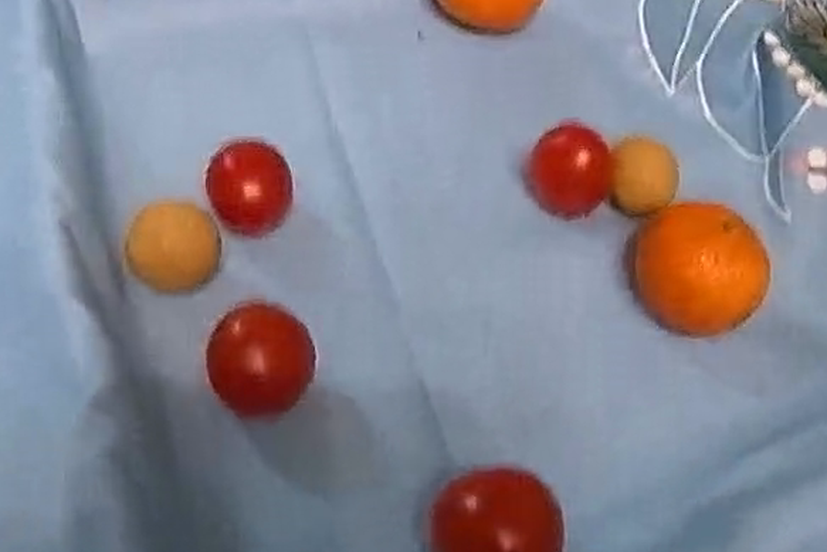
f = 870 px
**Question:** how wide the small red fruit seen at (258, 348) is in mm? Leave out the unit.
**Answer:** 27

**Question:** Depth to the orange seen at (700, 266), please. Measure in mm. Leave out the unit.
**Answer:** 238

